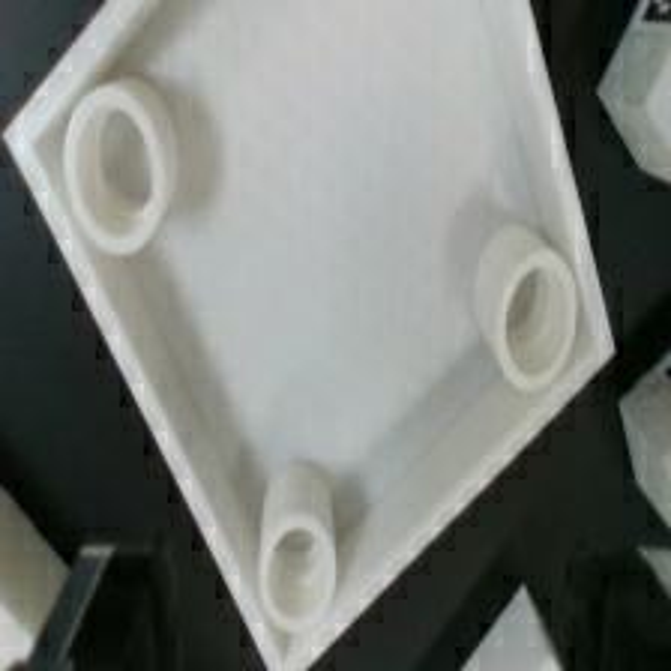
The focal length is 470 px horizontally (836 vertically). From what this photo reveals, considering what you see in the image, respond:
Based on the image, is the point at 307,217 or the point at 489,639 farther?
the point at 489,639

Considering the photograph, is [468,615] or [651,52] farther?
[468,615]

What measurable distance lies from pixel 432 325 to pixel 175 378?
11.2 centimetres

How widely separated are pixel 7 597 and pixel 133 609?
0.165 meters

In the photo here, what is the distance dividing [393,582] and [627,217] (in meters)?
0.147

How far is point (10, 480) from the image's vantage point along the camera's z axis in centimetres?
20.9

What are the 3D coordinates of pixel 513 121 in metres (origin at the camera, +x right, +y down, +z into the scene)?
(0.072, -0.049, 0.197)

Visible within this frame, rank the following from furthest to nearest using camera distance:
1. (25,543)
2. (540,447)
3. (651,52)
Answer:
(540,447) → (25,543) → (651,52)

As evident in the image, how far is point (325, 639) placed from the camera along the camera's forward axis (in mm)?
205

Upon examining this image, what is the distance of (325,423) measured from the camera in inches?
8.46

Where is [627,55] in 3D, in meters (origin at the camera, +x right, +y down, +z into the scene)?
(0.118, -0.063, 0.195)

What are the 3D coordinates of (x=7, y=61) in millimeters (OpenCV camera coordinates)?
(-125, -57, 177)

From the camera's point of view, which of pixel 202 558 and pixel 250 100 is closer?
pixel 250 100

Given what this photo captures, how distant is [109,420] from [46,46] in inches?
3.47

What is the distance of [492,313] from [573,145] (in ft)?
0.197

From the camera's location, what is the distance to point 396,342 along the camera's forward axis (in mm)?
211

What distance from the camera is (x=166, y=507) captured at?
21.9 centimetres

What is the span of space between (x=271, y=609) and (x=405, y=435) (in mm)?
74

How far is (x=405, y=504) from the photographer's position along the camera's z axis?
8.35 inches

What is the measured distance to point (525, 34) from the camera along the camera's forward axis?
167mm

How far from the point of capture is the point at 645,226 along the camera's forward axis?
21.9cm

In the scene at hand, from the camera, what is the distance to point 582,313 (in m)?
0.192

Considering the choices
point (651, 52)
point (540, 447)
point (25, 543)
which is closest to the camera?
point (651, 52)
